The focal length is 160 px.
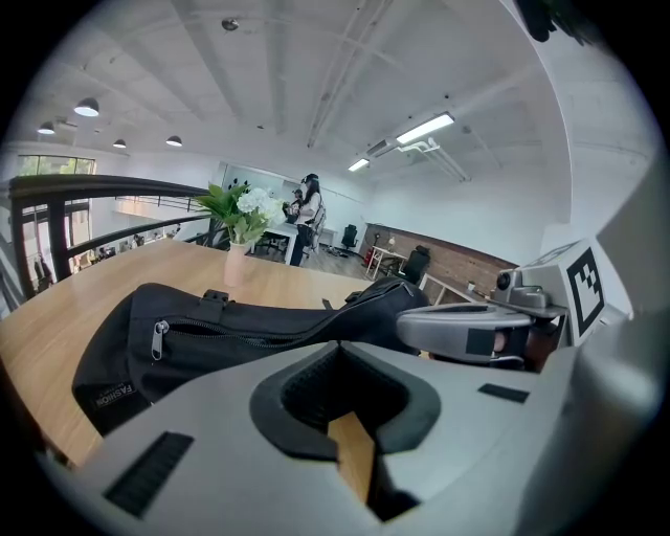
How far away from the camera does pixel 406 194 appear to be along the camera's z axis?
387.7 cm

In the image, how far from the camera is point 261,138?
13.438ft

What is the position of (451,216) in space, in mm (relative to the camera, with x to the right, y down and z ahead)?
(2340, -1020, 2689)

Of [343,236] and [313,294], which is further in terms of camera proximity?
[343,236]

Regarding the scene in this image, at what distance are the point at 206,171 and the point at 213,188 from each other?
6290 mm

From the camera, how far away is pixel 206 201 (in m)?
0.304

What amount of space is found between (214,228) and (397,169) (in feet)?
14.729

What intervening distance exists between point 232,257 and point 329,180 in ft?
18.222

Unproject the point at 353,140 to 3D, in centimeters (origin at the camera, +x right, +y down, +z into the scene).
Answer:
(48.5, -345.0, 363.8)

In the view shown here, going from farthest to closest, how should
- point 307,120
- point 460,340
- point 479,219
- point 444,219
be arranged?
point 307,120, point 444,219, point 479,219, point 460,340

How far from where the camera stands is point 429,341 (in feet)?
0.315

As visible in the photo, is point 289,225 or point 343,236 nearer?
point 289,225

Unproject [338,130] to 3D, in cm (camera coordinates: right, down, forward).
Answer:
(8.0, -354.6, 335.1)

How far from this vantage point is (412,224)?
3.602 metres

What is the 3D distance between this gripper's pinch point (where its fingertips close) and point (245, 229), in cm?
39.1

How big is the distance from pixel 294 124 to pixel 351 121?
5.730 feet

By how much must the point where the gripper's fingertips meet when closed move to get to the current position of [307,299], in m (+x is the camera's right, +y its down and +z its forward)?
(-0.097, 0.052, 0.377)

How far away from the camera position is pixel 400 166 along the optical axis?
364.7 cm

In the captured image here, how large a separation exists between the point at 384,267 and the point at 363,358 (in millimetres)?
4063

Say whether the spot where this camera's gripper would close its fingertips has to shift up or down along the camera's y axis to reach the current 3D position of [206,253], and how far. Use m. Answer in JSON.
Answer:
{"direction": "up", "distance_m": 0.106}

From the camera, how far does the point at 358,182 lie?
17.055ft

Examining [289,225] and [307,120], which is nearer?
[289,225]

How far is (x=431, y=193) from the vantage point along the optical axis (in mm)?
3151

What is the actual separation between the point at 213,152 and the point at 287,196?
311.0 centimetres

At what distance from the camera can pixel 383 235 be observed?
464.7 centimetres

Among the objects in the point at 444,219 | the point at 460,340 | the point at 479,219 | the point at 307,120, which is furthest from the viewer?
the point at 307,120

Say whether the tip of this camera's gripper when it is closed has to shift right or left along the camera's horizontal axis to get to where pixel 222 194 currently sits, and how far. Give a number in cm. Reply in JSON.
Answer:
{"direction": "left", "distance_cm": 28.2}
